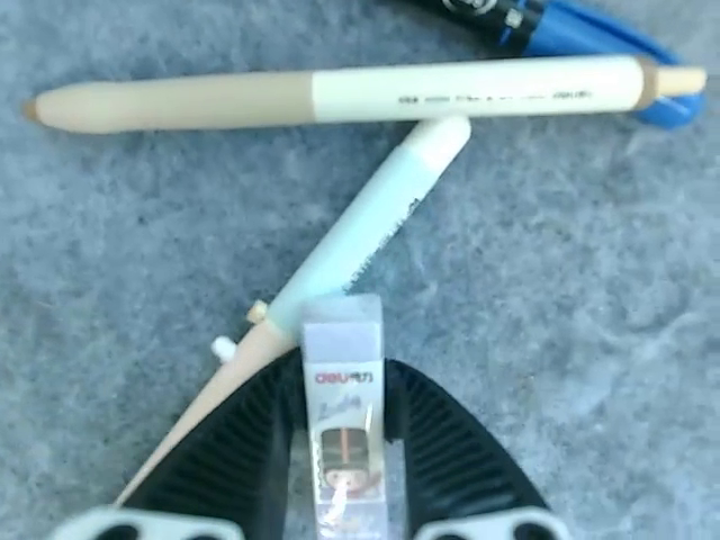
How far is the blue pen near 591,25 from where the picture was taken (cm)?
11.3 cm
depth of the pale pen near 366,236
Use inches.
4.7 in
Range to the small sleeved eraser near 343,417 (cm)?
11.2 cm
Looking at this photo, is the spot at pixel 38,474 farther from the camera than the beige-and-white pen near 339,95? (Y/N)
Y
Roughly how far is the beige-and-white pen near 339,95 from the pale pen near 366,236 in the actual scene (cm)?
3.2 cm
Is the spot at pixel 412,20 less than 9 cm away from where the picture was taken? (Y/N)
N
